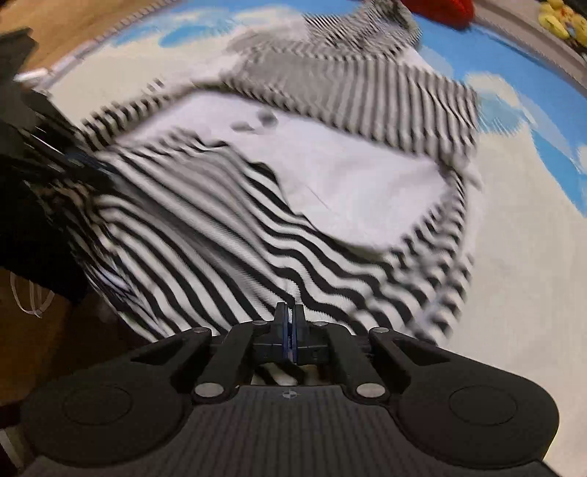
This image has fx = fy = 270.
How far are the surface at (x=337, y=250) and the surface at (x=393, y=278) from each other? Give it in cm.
It comes to 5.3 cm.

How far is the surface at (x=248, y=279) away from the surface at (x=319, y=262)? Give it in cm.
My estimate is 6.0 cm.

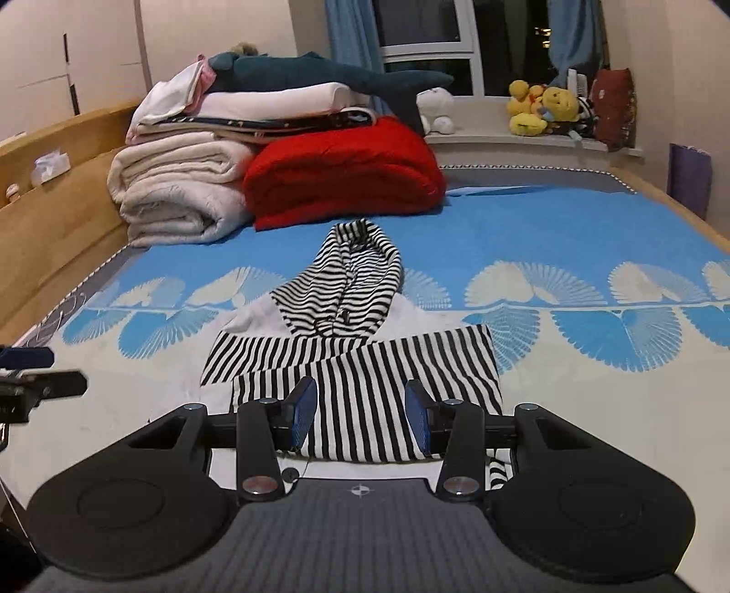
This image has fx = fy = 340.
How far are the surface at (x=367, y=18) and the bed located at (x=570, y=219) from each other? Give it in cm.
It comes to 160.6 cm.

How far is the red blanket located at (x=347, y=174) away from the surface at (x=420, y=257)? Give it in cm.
My estimate is 31.6 cm.

